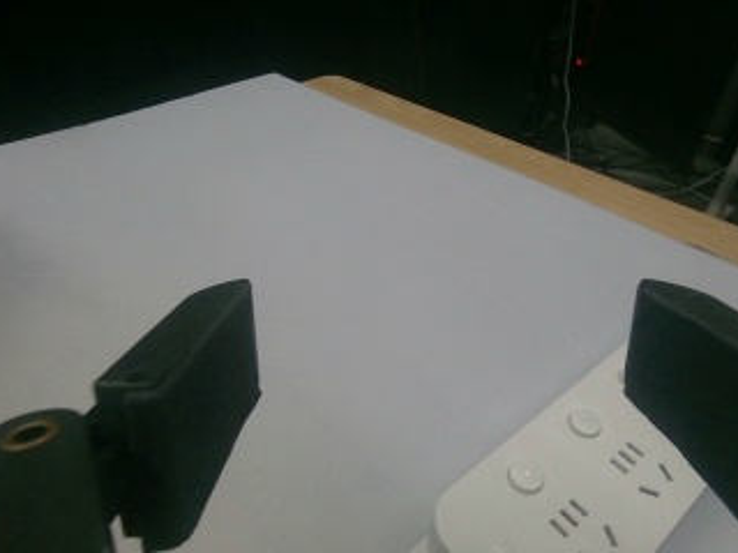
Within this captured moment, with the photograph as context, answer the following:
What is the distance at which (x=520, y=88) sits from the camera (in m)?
1.64

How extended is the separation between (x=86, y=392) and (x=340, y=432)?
5.56 inches

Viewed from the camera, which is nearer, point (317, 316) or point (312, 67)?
point (317, 316)

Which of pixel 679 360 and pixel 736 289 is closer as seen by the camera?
pixel 679 360

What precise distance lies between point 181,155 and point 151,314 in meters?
0.22

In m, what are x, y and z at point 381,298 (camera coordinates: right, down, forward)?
(0.009, 0.015, 0.335)

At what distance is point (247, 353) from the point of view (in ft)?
0.29

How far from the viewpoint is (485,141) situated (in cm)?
54.2

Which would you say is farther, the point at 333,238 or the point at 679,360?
the point at 333,238

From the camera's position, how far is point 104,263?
1.188 ft

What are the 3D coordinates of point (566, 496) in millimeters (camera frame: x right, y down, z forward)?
(80, 89, 198)

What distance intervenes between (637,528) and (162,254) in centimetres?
33.3

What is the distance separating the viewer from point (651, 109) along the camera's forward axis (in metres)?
1.50

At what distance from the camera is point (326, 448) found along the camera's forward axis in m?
0.25

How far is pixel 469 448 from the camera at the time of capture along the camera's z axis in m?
0.25

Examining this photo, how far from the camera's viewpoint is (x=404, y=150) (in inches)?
19.73

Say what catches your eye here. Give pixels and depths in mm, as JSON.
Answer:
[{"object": "power strip", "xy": [556, 485], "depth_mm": 202}]

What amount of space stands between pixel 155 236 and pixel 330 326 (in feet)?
0.55
